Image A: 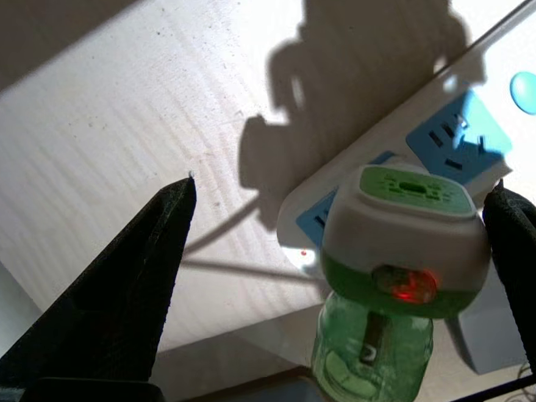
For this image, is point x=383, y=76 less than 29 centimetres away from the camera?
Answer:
yes
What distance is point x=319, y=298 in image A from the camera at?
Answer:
About 25.1 centimetres from the camera.
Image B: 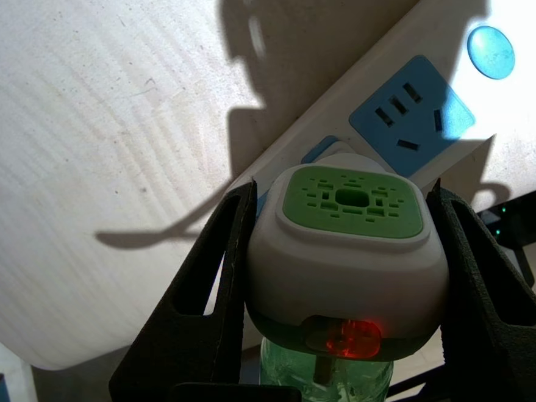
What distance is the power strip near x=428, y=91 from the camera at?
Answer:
Depth: 13.3 centimetres.
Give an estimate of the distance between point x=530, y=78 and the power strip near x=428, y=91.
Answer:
Best guess: 3.4 centimetres.
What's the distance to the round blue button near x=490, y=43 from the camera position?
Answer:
Its depth is about 12.3 centimetres.
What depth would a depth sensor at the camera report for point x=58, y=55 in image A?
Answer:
That's 22.8 centimetres.
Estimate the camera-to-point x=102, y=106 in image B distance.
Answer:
Close to 19.4 centimetres.
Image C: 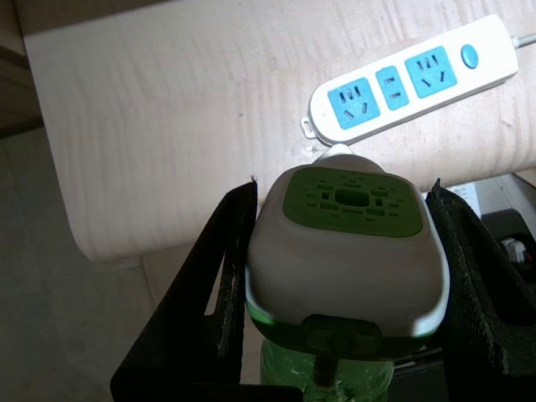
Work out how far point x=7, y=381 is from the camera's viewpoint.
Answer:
Somewhere near 133.9 centimetres.
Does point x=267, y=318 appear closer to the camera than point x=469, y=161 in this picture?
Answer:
yes
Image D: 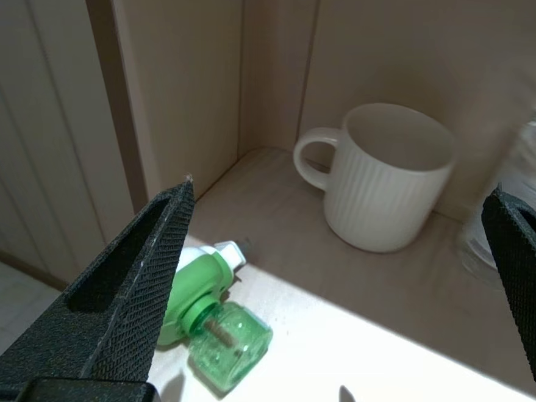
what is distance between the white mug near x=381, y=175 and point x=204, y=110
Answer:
roughly 14.2 centimetres
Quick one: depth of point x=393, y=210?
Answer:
It's roughly 29.7 centimetres from the lens.
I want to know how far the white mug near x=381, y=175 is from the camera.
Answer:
That's 27.9 centimetres.
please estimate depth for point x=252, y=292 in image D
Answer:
It's 29.9 centimetres away.
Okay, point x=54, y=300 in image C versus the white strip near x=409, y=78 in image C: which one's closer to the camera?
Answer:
The nearer one is the white strip near x=409, y=78 in image C.
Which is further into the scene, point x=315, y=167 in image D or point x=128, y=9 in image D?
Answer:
It's point x=315, y=167 in image D.
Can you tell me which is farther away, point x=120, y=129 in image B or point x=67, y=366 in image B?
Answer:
Point x=67, y=366 in image B is the more distant one.
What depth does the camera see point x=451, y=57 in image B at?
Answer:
Point x=451, y=57 in image B sits about 12.7 centimetres away.
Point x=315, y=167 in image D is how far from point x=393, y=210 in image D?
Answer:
8.9 centimetres
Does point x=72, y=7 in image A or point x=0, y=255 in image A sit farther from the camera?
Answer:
Point x=0, y=255 in image A lies farther out.
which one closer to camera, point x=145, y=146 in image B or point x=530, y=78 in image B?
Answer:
Point x=530, y=78 in image B.
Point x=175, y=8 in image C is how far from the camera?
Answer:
36.1 centimetres or so.
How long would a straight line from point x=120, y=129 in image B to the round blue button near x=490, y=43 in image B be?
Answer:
approx 16.1 centimetres
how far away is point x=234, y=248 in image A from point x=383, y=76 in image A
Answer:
I'd say 13.4 centimetres.
